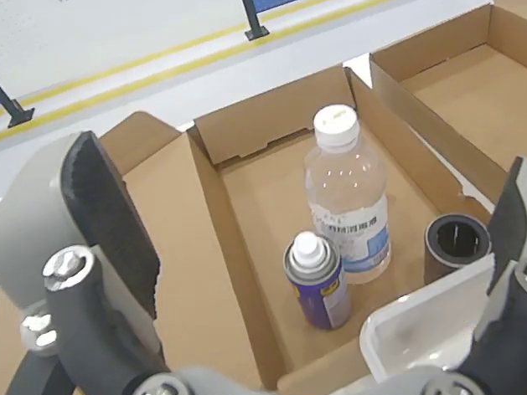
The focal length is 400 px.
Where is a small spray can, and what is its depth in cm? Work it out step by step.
Location: (318, 280)
Endpoints: (294, 290), (343, 269)
Size in the image = √((343 - 294)² + (290 - 269)²) = 53 px
Actual size ≈ 3.9 cm
Distance from the camera = focal length · actual size / size in the image = 400 · 3.9 / 53 = 29.4 cm
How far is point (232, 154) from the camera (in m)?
0.510
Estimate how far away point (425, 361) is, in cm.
32.0
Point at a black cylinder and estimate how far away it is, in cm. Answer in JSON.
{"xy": [455, 246], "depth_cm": 33.2}
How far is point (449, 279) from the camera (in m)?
0.272
